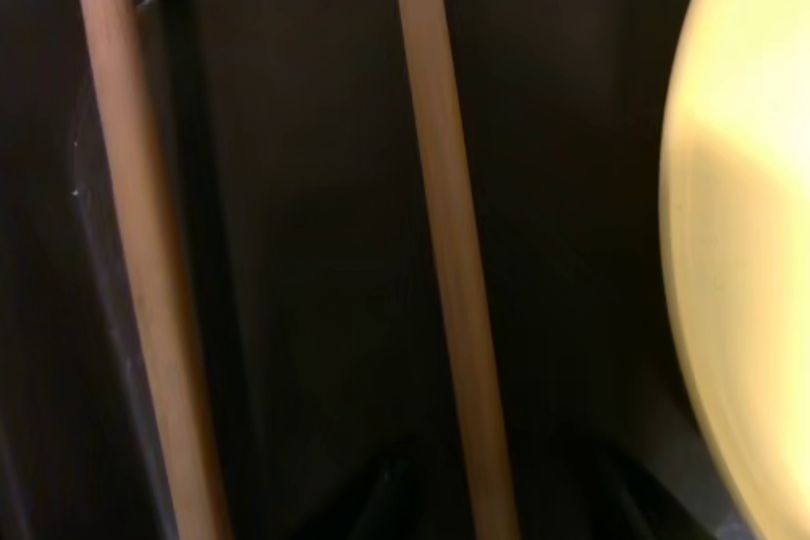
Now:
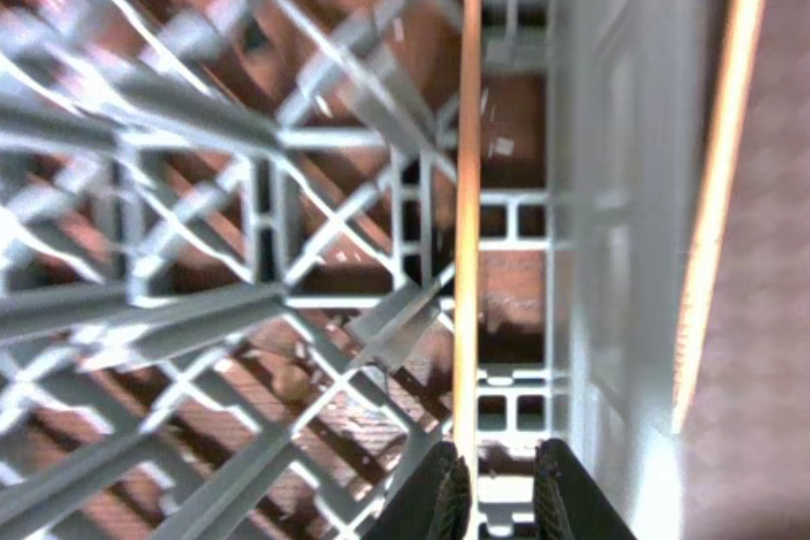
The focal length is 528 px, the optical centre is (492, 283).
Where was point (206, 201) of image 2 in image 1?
out of view
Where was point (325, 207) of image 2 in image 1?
out of view
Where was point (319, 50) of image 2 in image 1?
out of view
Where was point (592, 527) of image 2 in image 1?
on the gripper
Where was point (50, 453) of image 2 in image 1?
out of view
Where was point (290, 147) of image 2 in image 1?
out of view
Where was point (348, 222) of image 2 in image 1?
out of view
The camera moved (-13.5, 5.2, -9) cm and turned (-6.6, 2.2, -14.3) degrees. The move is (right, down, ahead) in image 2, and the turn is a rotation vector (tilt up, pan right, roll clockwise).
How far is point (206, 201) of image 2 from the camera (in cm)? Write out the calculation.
Same point in image 1: out of view, so can't triangulate
Depth by eye ≈ 17.1 cm
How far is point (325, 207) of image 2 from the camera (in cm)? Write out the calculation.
Same point in image 1: out of view, so can't triangulate
Depth by eye ≈ 17.2 cm
